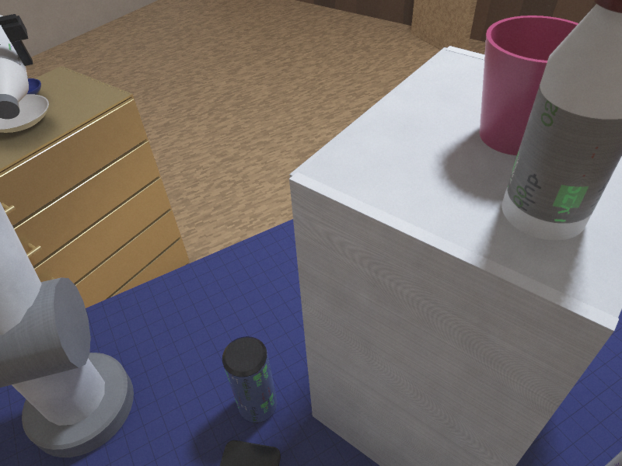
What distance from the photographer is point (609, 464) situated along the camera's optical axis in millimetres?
552

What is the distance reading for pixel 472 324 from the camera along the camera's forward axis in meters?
0.324

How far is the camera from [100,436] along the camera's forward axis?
0.616 m

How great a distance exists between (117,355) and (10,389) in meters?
0.150

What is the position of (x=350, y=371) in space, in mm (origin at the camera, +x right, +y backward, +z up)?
(40, -488, -140)

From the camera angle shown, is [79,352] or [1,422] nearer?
[79,352]

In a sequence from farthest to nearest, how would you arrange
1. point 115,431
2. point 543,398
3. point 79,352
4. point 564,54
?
1. point 115,431
2. point 79,352
3. point 543,398
4. point 564,54

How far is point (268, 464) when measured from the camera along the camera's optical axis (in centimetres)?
59.8

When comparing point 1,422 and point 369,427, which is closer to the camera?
point 369,427

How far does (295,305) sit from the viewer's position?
774mm

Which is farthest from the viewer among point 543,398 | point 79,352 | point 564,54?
point 79,352

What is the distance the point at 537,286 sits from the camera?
277 mm

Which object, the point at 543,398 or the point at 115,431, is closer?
the point at 543,398

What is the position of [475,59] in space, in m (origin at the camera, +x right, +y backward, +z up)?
(0.161, -0.471, 0.170)

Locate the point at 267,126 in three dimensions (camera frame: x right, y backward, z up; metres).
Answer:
(-0.202, -2.260, 0.501)

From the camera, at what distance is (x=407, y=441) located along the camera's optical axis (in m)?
0.504

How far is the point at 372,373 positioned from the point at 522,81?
0.936ft

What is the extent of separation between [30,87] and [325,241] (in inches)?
48.20

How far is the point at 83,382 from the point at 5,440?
0.163 meters

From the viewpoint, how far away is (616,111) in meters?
0.236

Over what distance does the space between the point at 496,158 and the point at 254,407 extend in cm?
42.4

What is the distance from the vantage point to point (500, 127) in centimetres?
35.1

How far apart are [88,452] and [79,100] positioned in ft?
2.986
